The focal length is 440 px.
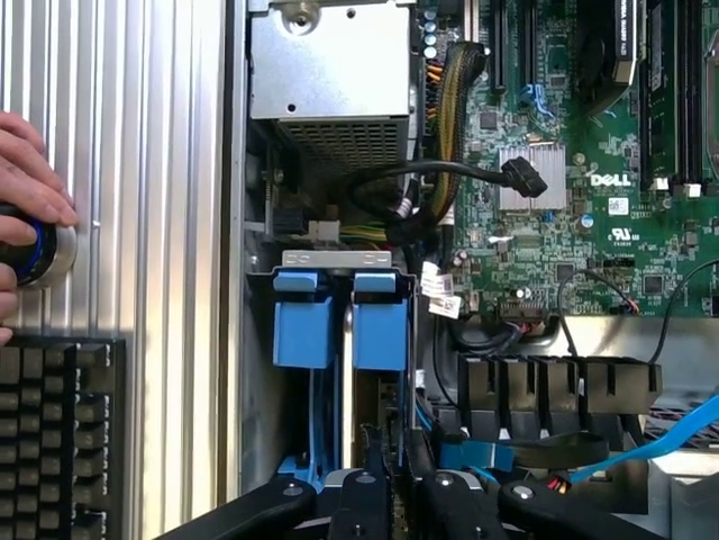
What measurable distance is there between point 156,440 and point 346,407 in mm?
239

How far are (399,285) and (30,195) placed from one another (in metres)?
0.297

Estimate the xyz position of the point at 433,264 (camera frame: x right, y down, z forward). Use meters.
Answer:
(0.043, -0.006, 0.257)

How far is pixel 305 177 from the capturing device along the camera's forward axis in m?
0.223

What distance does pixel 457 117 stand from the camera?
23.3 centimetres

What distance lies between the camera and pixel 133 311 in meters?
0.354

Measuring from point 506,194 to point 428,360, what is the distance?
0.418 feet

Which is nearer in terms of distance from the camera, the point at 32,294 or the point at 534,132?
the point at 534,132

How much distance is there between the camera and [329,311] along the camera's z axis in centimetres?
18.2

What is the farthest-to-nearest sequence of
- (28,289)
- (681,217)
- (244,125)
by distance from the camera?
(28,289) → (681,217) → (244,125)

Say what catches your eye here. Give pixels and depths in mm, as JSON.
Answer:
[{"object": "disk", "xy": [380, 326], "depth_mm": 178}, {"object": "keyboard", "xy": [56, 440], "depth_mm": 316}]

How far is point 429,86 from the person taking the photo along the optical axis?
29.0 cm

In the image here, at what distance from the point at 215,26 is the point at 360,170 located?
0.219m

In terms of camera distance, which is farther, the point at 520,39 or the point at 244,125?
the point at 520,39

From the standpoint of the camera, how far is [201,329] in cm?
35.0

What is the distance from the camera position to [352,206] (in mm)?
311

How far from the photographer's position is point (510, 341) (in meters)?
0.293

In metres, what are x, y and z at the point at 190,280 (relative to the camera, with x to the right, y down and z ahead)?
(-0.134, 0.004, 0.352)
